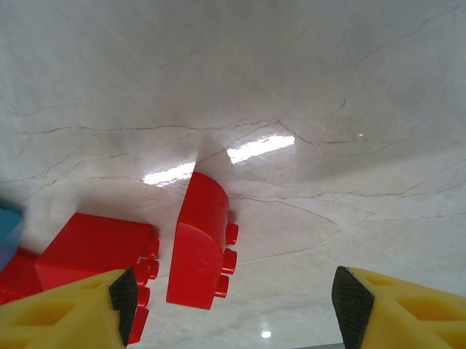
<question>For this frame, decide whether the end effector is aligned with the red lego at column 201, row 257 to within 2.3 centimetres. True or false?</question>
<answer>true</answer>
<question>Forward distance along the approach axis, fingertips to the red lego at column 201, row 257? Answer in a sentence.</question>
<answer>The red lego at column 201, row 257 is 1.2 centimetres ahead.</answer>
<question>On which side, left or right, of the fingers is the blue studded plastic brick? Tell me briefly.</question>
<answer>Left, as far as I can tell.</answer>
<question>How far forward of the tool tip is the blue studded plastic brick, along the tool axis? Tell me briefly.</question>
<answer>Close to 3.8 centimetres.</answer>
